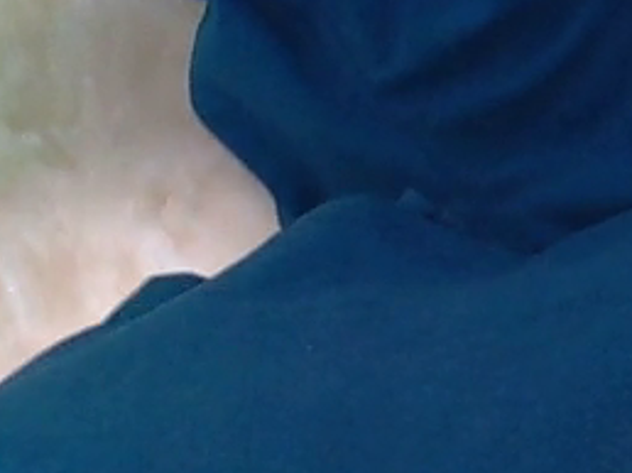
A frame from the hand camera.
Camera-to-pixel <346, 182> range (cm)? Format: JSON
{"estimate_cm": 29.1}
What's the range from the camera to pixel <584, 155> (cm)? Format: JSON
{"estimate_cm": 24.4}
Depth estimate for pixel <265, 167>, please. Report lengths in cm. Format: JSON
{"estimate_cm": 32.0}
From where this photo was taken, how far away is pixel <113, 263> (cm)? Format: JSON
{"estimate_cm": 41.0}
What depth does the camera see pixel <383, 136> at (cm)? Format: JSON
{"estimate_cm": 28.3}
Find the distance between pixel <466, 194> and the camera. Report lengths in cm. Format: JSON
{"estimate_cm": 26.6}
